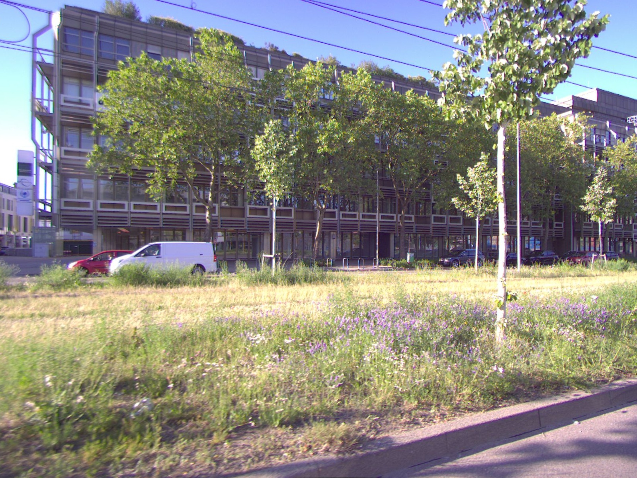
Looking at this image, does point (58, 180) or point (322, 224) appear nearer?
point (58, 180)

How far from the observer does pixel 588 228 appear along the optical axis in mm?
55507

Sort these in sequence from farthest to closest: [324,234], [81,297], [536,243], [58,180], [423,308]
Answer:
[536,243], [324,234], [58,180], [81,297], [423,308]

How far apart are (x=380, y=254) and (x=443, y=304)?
4214cm

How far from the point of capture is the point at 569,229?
48251 mm

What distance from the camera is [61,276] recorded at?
1310cm

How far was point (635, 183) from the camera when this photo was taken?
45.5 m

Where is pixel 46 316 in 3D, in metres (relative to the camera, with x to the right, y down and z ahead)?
(-4.69, 1.29, 7.09)

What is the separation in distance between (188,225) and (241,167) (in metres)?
8.53

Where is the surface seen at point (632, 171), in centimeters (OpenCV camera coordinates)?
(3778, -784, 4492)

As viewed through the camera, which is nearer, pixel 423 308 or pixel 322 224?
pixel 423 308

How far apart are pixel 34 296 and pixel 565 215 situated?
6375 cm

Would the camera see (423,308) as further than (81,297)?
No

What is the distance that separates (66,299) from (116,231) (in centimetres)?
4693

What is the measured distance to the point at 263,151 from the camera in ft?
46.3

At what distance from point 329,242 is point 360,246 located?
10592 millimetres

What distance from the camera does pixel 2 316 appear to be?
714cm

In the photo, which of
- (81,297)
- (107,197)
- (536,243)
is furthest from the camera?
(536,243)

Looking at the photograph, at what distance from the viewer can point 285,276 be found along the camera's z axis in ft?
42.2

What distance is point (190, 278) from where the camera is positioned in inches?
517

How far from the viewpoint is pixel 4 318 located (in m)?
6.72

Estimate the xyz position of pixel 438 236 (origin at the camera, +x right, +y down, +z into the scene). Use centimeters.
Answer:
(1537, -36, 4939)

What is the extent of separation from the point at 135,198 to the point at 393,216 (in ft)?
87.2
